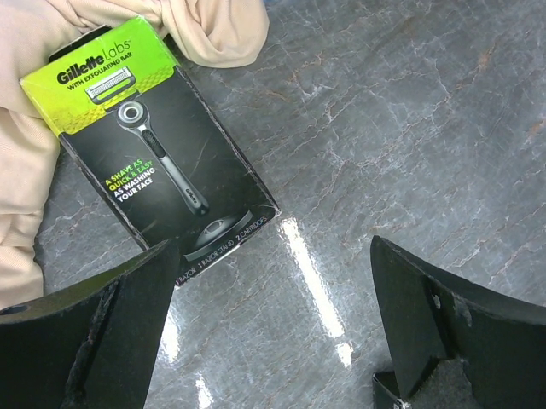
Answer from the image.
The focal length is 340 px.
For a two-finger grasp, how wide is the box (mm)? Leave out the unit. 99
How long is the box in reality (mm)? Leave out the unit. 192
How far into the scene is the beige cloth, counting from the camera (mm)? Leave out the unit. 271
